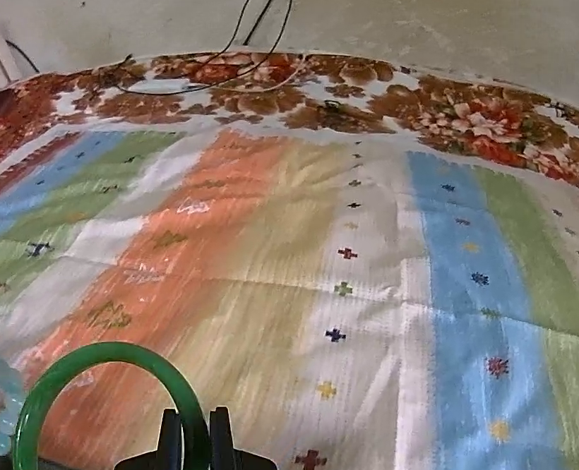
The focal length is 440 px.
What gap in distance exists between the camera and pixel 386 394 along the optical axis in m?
0.291

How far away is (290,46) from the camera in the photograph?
103.4cm

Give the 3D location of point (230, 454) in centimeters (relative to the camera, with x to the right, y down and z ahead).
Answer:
(-1.2, 4.9, 8.8)

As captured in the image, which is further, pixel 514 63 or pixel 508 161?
pixel 514 63

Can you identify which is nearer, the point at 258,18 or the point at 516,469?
the point at 516,469

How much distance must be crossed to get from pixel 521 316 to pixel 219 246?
1.024 feet

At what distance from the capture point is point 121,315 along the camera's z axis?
0.348 metres

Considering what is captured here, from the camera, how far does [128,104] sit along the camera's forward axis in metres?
0.908

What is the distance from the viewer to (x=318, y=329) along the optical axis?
1.127 feet

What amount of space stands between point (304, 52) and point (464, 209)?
0.655 meters

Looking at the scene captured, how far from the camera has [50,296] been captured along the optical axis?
0.362 m

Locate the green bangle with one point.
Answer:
[90,416]

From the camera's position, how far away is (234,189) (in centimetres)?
56.0

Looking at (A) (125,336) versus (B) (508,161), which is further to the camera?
(B) (508,161)

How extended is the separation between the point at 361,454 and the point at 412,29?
992 millimetres

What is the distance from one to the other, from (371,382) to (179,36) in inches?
41.20

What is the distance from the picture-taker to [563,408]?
28.4 cm

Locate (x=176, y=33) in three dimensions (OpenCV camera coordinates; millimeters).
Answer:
(-269, -553, 1053)
